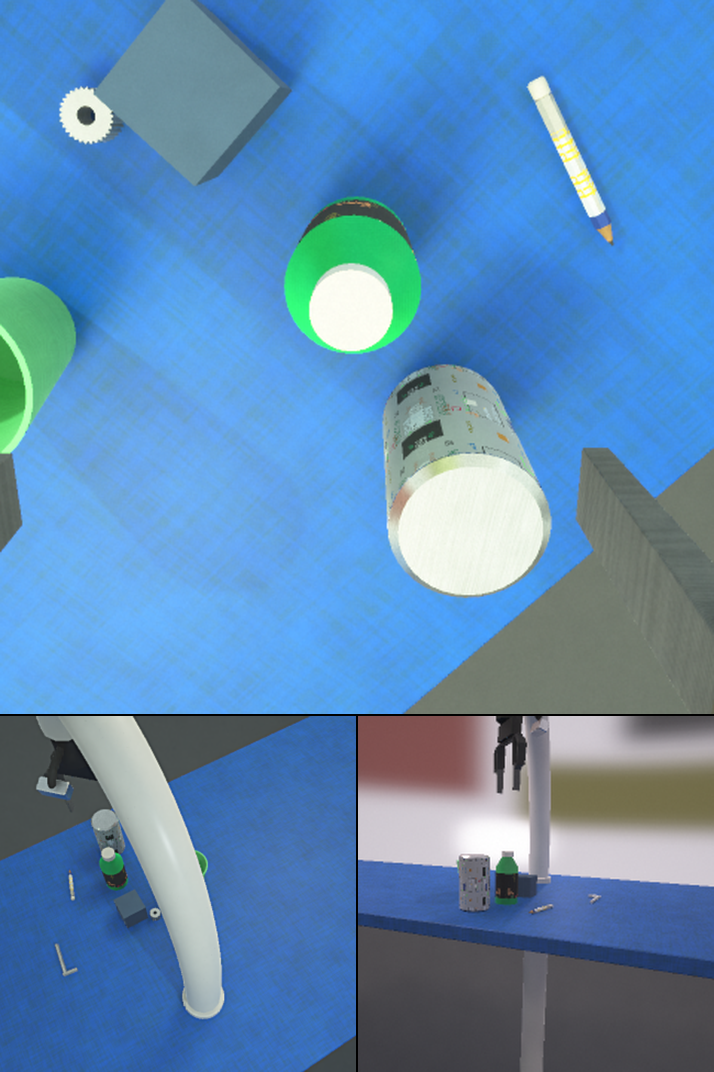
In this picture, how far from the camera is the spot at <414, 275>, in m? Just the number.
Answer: 0.311
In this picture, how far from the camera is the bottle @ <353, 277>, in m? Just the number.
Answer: 0.276
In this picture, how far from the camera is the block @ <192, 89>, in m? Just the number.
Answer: 0.326
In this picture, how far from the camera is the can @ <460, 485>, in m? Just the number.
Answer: 0.306
